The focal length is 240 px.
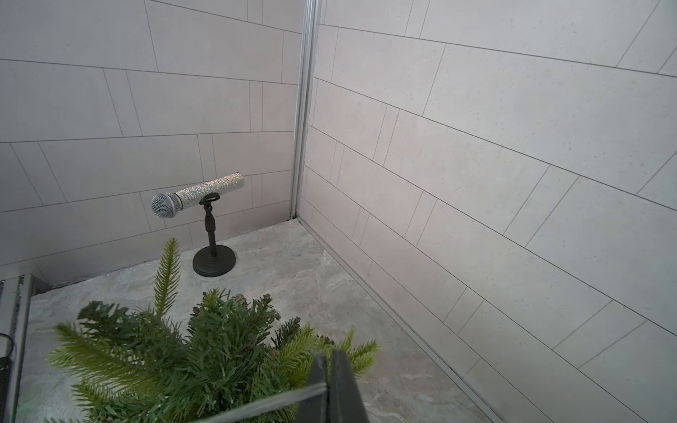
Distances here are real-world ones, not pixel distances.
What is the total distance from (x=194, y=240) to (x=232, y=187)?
0.297 m

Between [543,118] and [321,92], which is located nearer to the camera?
[543,118]

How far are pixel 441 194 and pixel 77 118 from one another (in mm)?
784

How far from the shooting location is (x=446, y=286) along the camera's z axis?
22.07 inches

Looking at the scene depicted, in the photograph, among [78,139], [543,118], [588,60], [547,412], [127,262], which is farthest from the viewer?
[127,262]

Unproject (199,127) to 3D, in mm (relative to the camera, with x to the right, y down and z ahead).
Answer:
(-376, -209, 653)

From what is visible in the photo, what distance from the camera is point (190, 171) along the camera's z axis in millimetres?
688

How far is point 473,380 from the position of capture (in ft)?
1.822

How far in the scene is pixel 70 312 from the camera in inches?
20.28

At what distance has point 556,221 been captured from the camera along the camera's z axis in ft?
1.283

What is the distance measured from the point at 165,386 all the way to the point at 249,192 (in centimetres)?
71.0

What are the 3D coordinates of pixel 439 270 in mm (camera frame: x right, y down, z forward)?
(232, 129, 564)

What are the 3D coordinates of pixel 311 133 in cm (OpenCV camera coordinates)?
(-9.4, -23.6, 80.8)

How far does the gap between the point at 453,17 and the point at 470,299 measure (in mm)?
502

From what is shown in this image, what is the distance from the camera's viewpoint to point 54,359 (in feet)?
0.371

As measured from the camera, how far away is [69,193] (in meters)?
0.547

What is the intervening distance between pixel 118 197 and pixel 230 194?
0.281m

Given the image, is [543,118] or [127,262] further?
[127,262]

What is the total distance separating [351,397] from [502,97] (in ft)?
1.582

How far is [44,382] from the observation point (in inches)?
16.04

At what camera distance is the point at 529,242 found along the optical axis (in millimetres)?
424

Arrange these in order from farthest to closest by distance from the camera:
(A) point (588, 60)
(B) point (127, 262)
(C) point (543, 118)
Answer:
(B) point (127, 262)
(C) point (543, 118)
(A) point (588, 60)

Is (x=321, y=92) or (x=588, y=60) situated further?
(x=321, y=92)
